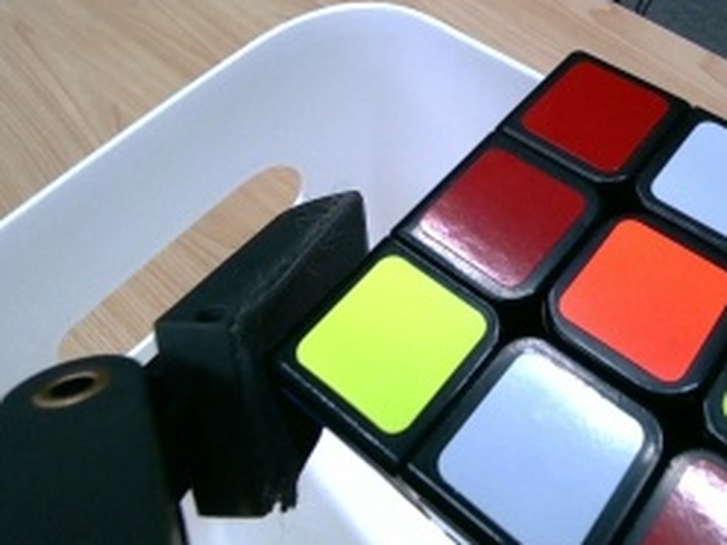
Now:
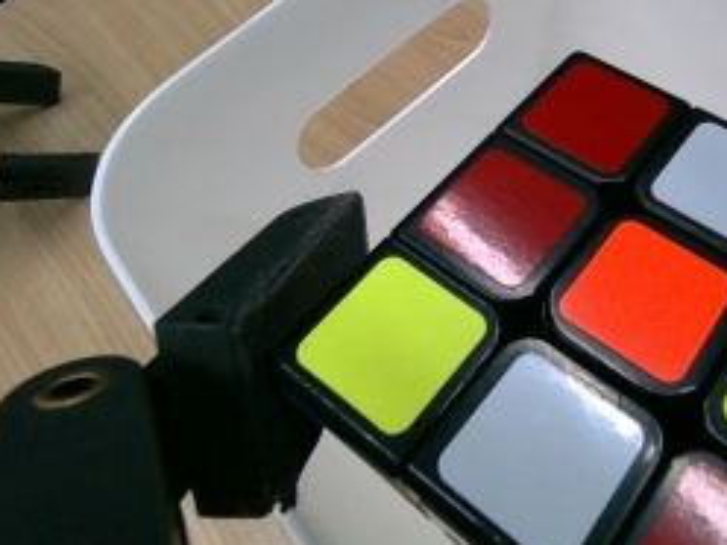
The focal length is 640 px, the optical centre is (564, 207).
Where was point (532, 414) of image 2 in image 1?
moved
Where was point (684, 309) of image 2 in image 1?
moved
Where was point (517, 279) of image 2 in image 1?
moved
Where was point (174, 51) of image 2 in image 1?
[8, 160]
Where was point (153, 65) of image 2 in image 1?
out of view
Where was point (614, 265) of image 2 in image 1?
moved
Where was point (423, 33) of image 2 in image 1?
hidden
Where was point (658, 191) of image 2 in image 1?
moved
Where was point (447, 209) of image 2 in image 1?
moved
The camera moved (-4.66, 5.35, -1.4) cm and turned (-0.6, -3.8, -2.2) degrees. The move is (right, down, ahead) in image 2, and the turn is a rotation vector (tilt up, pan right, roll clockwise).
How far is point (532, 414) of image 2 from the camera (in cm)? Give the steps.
Same point in image 1: it moved, so can't triangulate
Depth ≈ 6.4 cm
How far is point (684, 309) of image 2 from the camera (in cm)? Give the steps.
Same point in image 1: it moved, so can't triangulate
Depth ≈ 7.0 cm
